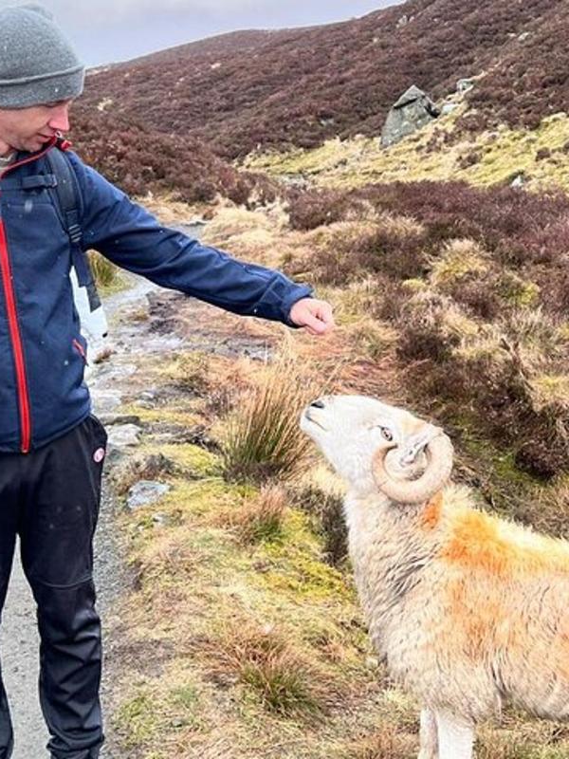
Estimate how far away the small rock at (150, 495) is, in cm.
591.0
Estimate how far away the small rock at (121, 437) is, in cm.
691.8
